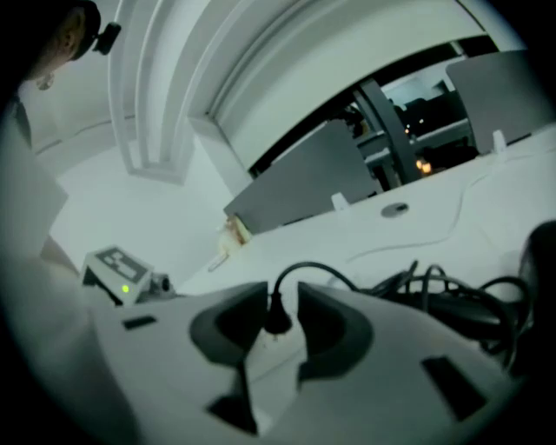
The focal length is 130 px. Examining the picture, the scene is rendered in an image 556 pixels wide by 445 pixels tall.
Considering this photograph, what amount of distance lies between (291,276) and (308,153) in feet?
1.148

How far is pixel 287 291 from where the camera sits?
0.229 m

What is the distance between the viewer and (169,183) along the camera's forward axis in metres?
1.190

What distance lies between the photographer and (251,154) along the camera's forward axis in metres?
0.849

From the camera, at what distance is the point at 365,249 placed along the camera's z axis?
0.694 ft

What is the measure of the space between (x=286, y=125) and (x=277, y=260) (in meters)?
0.684

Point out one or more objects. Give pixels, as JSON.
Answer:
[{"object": "small black plug", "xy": [275, 320]}]

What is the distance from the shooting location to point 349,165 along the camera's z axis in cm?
33.3

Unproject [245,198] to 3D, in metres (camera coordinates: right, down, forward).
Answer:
(-0.179, -0.102, 0.643)

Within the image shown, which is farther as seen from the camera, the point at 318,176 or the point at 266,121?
the point at 266,121

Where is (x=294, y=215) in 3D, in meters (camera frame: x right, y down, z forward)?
(0.058, -0.015, 0.532)

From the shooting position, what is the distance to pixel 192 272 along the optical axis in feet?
3.691

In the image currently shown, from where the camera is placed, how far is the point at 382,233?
0.214 metres

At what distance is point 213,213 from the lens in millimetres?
1155

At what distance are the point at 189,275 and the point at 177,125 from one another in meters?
1.433

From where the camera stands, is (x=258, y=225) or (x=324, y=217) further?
(x=258, y=225)

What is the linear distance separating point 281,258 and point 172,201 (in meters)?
1.465

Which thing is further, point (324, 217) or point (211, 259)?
point (211, 259)
